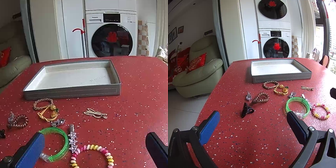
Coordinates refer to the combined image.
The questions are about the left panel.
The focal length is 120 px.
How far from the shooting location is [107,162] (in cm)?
16.5

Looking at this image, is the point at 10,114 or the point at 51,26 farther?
the point at 51,26

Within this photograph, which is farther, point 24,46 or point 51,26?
point 24,46

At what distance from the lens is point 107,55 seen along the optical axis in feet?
4.753

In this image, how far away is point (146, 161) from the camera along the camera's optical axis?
0.497ft

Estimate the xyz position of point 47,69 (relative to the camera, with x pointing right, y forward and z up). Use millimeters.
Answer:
(-167, 527, 67)

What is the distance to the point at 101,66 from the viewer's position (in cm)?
50.8

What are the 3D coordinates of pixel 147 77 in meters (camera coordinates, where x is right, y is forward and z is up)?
(0.237, 0.406, 0.029)

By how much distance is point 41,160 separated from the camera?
17.8 cm

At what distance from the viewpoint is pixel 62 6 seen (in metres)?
1.219

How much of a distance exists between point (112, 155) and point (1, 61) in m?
1.577

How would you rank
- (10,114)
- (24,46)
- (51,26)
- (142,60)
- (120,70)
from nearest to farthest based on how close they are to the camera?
1. (10,114)
2. (120,70)
3. (142,60)
4. (51,26)
5. (24,46)

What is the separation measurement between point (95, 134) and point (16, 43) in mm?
1668

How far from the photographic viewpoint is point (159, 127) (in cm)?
20.7

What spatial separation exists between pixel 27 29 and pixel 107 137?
1309 mm

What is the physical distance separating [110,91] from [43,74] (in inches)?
12.47

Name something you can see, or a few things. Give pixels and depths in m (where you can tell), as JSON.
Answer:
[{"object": "translucent green bangle", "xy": [57, 143]}, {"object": "grey tray", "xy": [74, 91], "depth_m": 0.328}, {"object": "gold hair clip", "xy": [96, 113], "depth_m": 0.269}, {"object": "star-studded clip", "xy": [73, 140], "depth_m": 0.204}]

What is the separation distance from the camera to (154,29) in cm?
133.8
